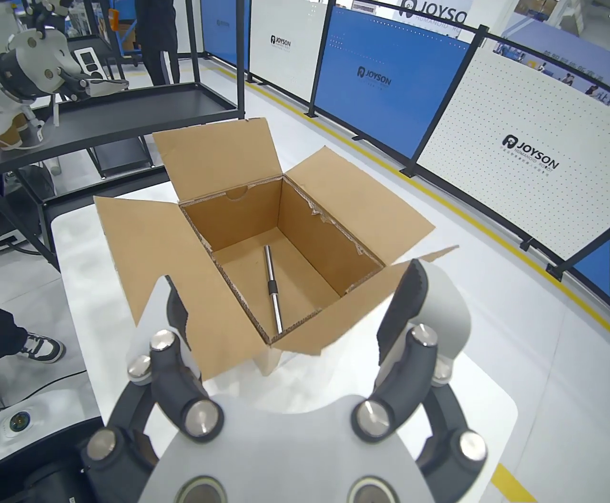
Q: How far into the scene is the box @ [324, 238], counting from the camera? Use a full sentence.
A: Looking through the camera, the box @ [324, 238] is about 0.477 meters away.
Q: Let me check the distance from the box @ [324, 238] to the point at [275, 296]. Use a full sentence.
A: The straight-line distance between the box @ [324, 238] and the point at [275, 296] is 0.155 meters.
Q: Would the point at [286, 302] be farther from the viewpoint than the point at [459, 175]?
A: No.
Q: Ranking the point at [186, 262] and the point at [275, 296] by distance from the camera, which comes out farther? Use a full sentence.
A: Seen from the camera, of the point at [186, 262] and the point at [275, 296] the further one is the point at [275, 296].
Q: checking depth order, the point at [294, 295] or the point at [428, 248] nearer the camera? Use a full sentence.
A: Of the two, the point at [294, 295] and the point at [428, 248], the one nearest the camera is the point at [294, 295].
